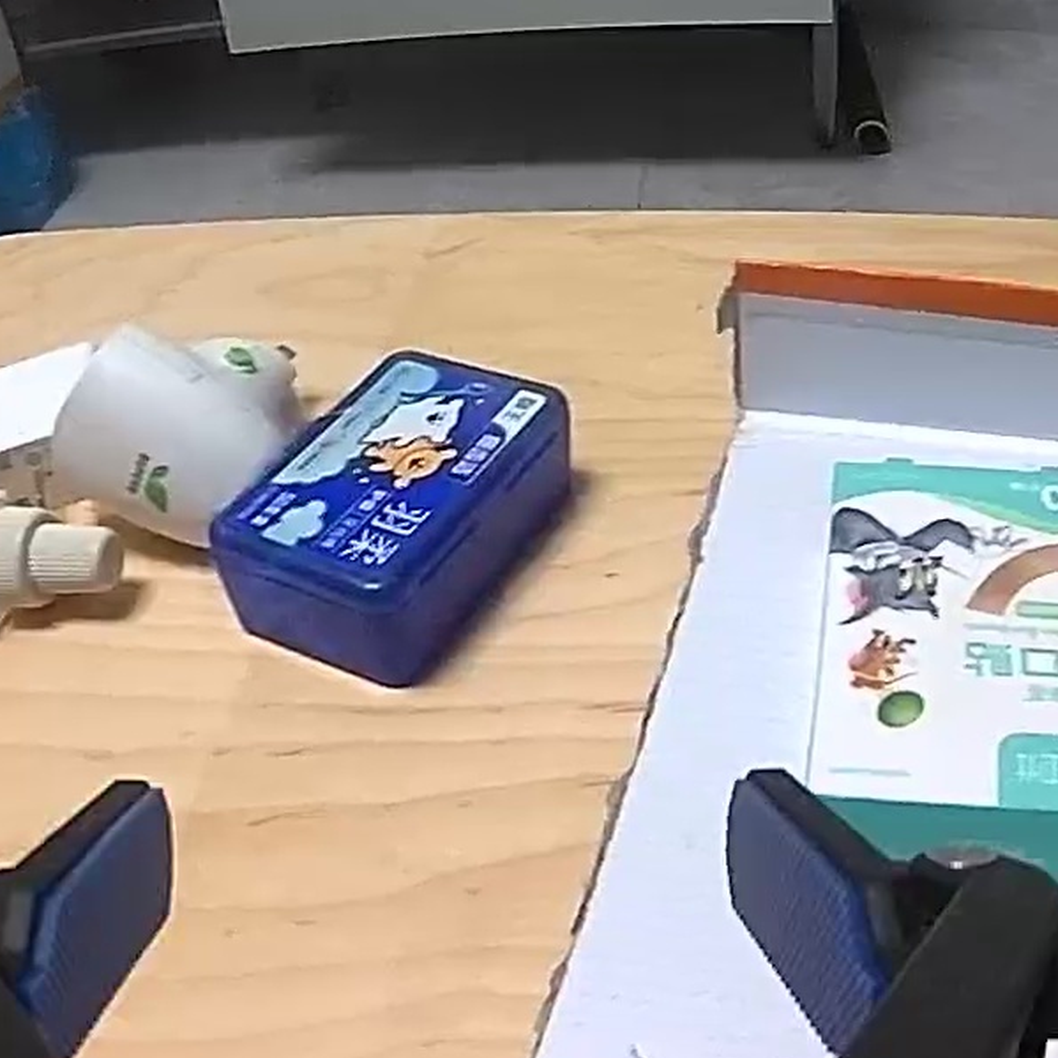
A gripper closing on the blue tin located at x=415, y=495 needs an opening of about 6.3 cm.
